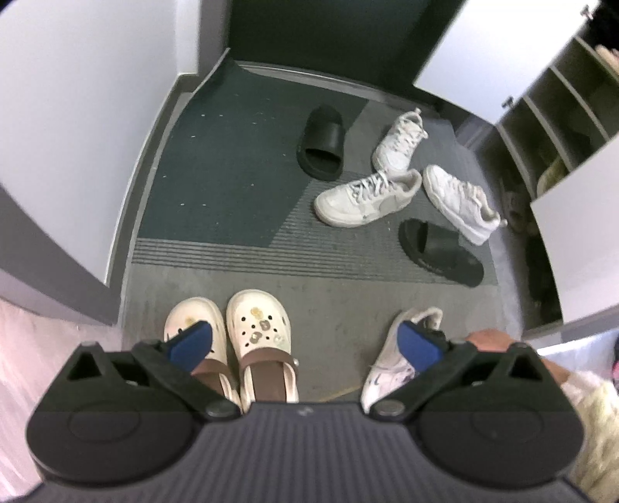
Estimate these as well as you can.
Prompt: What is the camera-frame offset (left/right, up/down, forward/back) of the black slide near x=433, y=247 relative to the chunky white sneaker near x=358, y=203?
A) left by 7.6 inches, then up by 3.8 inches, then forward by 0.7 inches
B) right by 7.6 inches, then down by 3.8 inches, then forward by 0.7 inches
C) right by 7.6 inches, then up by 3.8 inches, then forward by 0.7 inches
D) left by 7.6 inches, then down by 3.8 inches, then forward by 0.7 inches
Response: B

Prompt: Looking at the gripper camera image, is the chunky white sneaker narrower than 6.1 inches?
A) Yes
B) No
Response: A

